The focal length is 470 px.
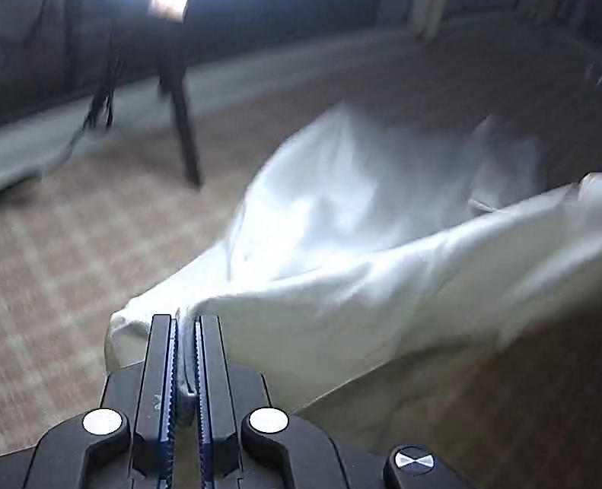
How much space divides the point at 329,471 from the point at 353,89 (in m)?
0.668

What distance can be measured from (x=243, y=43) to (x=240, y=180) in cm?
26.3

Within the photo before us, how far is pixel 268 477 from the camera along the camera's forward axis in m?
0.073

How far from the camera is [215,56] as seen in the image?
24.24 inches

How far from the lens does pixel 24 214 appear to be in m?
0.403

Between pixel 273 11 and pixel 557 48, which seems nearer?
pixel 273 11

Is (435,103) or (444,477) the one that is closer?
(444,477)

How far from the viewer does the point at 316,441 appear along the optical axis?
78 millimetres

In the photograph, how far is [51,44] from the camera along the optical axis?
43.8 centimetres

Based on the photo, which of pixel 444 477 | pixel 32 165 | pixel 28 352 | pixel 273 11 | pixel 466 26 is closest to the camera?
pixel 444 477

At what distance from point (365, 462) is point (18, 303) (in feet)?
1.180

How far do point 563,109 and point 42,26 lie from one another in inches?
36.49

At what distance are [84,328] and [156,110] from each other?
319 mm

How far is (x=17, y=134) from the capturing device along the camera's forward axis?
0.453m

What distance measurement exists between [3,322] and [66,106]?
301 mm

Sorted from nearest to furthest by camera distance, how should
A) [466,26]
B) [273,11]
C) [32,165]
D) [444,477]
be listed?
1. [444,477]
2. [32,165]
3. [273,11]
4. [466,26]

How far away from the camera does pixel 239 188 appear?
488 millimetres

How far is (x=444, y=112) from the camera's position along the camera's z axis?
0.687 metres

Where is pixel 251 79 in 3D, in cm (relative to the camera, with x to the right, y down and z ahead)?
(-6.5, -23.3, 63.3)

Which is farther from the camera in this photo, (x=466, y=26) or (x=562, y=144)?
(x=466, y=26)

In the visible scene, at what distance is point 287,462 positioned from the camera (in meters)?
0.073

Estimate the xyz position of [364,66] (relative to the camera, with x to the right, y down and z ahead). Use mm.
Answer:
(115, -290, 738)

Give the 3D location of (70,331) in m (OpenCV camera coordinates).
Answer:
(-0.181, 0.074, 0.338)
